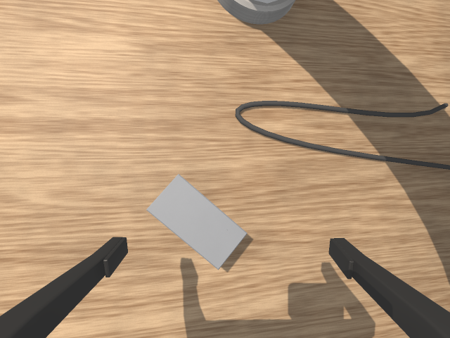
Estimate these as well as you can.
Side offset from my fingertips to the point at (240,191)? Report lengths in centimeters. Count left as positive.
-1.2

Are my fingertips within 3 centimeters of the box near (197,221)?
nope

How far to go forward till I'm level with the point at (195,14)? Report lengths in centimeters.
13.0

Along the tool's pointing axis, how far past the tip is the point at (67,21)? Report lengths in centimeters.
10.5

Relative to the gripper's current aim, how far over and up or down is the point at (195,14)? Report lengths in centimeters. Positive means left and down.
3.1, -16.2

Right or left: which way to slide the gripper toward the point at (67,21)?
left

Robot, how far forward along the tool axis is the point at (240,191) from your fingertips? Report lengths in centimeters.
9.1

